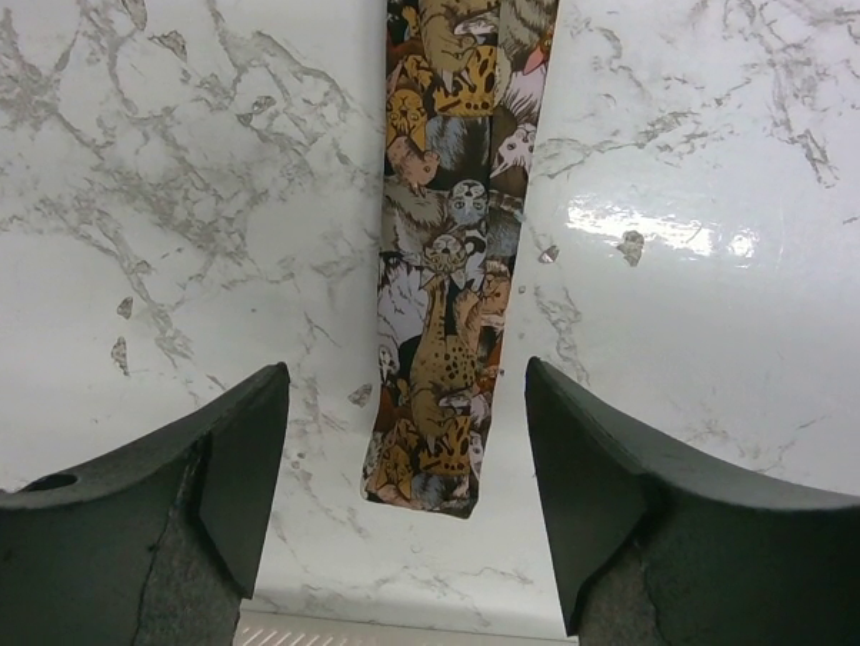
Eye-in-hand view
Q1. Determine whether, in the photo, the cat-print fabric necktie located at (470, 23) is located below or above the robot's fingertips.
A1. above

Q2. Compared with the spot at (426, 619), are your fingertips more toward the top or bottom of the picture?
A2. top

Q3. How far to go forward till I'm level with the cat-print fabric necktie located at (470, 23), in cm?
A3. 6.5 cm

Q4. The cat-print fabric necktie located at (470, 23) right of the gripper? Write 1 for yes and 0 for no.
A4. 1

